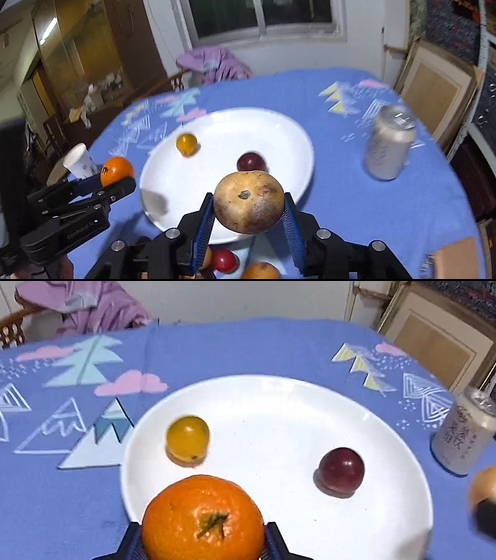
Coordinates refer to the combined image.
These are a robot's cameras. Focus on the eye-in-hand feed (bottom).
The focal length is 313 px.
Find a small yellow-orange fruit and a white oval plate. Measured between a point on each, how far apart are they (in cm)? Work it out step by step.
Small yellow-orange fruit: pixel (188, 439), depth ~ 24.8 cm
White oval plate: pixel (384, 525), depth ~ 22.2 cm
Difference in the image plane ~ 17.6 cm
Depth difference = 24.8 - 22.2 = 2.6 cm
Distance = sqrt(difference in the image plane**2 + depth difference**2) = sqrt(17.6**2 + 2.6**2) = 17.8 cm
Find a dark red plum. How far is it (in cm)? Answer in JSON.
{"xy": [341, 470], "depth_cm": 23.0}
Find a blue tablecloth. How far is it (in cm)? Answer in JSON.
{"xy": [13, 525], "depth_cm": 22.1}
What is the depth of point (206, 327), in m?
0.484
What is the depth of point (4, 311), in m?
1.045
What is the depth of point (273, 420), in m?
0.314
